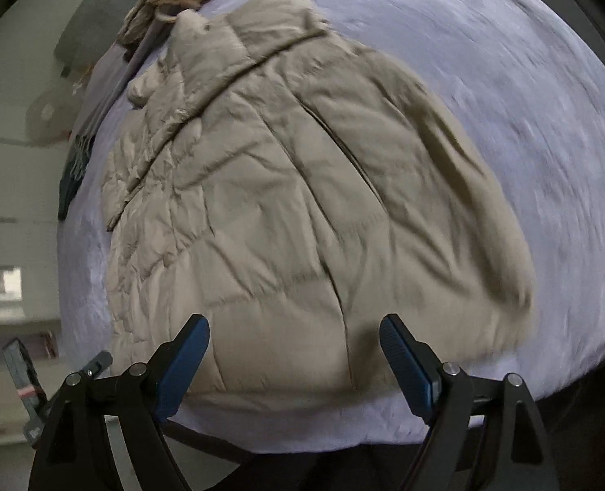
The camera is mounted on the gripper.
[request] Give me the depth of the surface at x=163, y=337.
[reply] 19.3 centimeters
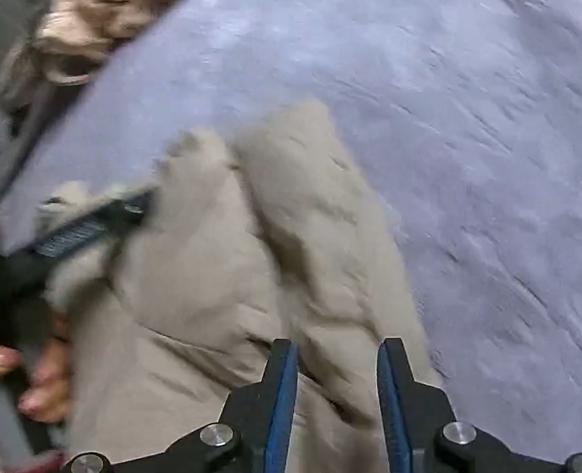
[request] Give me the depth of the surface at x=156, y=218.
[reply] 21.9 centimeters
